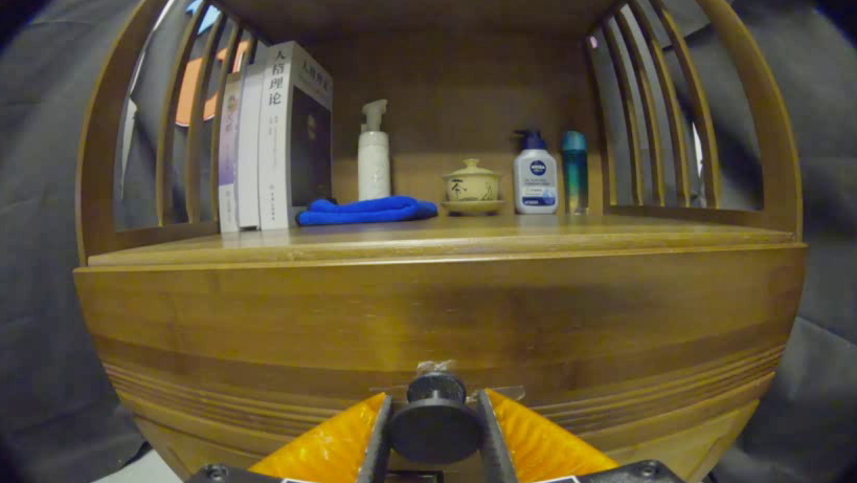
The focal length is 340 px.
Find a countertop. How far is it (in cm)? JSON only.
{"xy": [593, 234], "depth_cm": 14.9}
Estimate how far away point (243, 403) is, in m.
0.151
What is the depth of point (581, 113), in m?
0.451
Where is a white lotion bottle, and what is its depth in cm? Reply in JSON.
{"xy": [537, 176], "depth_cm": 43.5}
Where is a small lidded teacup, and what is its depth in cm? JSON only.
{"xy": [473, 187], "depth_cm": 40.9}
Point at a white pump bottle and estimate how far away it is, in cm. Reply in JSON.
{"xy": [374, 156], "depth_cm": 43.6}
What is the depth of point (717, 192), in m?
0.222
